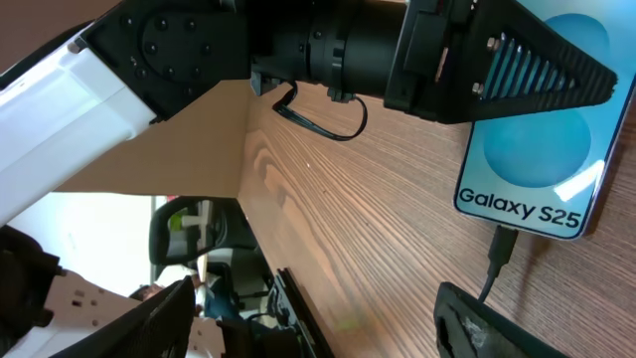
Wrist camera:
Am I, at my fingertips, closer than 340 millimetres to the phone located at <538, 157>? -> Yes.
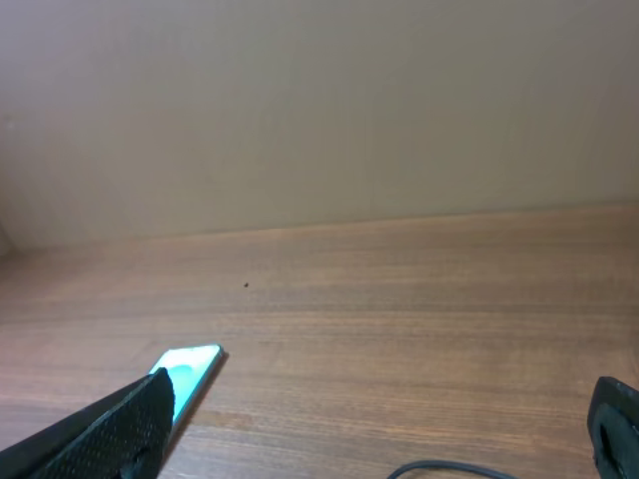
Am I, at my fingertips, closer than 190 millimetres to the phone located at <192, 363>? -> No.
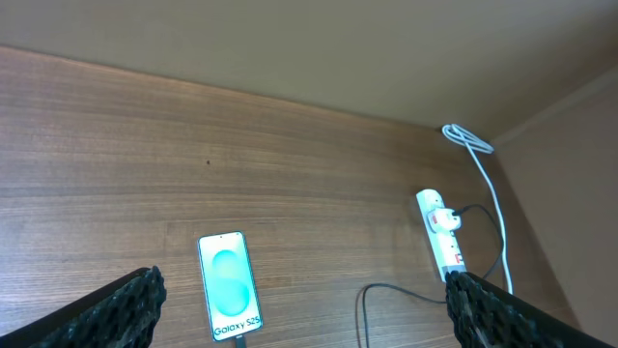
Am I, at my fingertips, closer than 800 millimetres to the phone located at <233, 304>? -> Yes.
